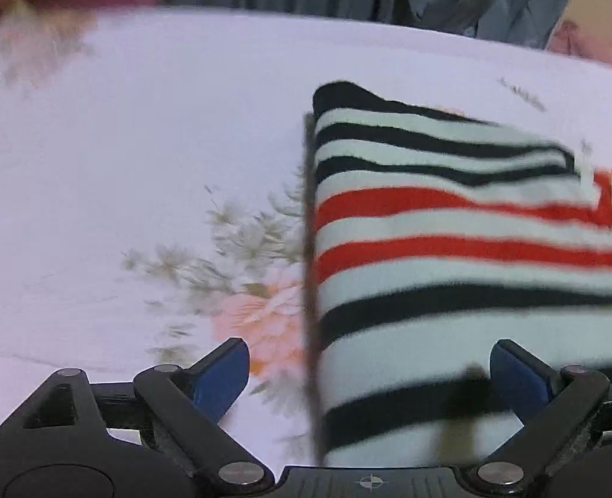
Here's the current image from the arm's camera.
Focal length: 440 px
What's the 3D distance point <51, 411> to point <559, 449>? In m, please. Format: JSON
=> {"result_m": 0.104}
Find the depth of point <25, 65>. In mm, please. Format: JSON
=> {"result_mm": 346}
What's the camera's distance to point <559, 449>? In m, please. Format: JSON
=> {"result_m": 0.063}
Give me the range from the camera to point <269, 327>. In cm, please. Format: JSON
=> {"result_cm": 20.6}
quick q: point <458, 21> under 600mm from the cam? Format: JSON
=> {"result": false}
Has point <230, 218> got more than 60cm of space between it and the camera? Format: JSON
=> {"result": false}
